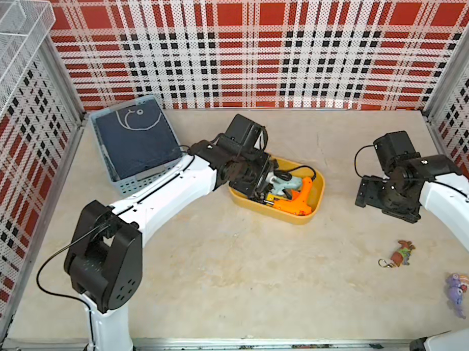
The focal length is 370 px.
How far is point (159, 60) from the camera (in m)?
1.14
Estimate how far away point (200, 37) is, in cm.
107.6
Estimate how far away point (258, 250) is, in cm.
93.9
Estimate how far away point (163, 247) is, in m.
0.94
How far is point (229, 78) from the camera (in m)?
1.21
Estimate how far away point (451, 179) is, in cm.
56.9
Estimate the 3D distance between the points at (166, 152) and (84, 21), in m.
0.42
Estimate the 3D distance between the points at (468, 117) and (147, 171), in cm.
93.5
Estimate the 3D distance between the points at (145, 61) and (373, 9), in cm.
67.0
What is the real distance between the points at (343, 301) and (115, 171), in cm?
67.2
